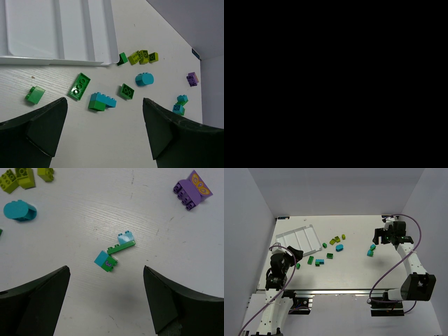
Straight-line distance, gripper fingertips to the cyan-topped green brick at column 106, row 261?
148 mm
